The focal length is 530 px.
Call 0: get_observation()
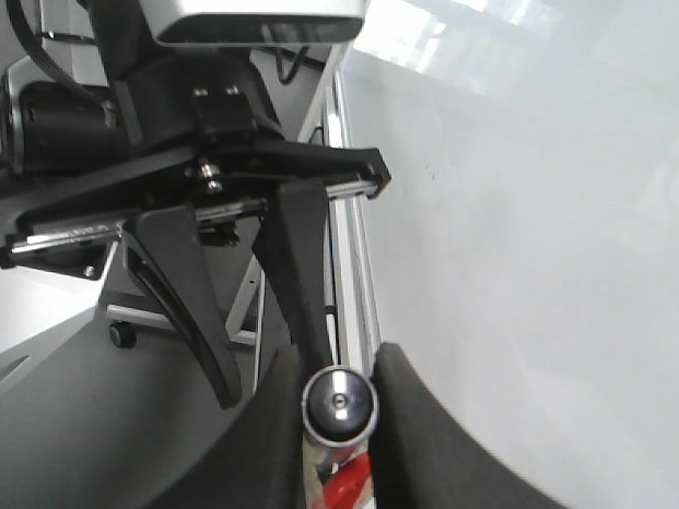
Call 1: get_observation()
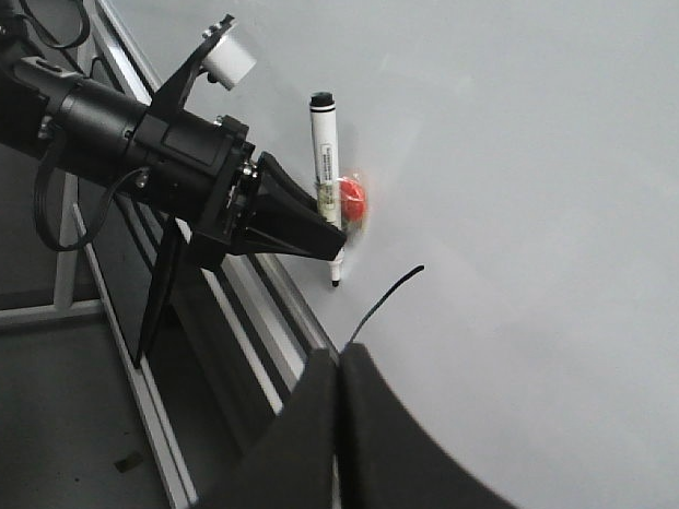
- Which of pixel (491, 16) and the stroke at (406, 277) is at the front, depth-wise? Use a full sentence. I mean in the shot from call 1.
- Of pixel (491, 16) and the stroke at (406, 277), the camera is closer to pixel (491, 16).
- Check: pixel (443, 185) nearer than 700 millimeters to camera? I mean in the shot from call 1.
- yes
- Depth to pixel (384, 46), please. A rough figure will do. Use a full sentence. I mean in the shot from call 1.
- From the lens, pixel (384, 46) is about 328 millimeters away.
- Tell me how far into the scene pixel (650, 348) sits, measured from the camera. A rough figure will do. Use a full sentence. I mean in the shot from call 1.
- The range from the camera to pixel (650, 348) is 224 millimeters.
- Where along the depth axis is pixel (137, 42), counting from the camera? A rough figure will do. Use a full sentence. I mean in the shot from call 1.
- Pixel (137, 42) lies at roughly 728 millimeters from the camera.
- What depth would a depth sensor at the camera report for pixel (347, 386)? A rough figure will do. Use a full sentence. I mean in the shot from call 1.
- From where the picture was taken, pixel (347, 386) is about 94 millimeters away.
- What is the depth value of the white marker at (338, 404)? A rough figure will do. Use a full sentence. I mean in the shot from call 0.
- Looking through the camera, the white marker at (338, 404) is about 97 millimeters away.
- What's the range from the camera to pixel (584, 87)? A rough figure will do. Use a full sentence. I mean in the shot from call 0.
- The camera depth at pixel (584, 87) is 287 millimeters.
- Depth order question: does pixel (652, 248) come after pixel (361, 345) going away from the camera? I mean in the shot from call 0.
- no
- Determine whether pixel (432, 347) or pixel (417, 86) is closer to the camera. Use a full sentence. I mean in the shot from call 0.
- The nearer to the camera, of pixel (432, 347) and pixel (417, 86), is pixel (432, 347).
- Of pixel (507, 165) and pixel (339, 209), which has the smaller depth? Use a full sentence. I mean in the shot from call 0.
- Between pixel (507, 165) and pixel (339, 209), the one more in the foreground is pixel (507, 165).
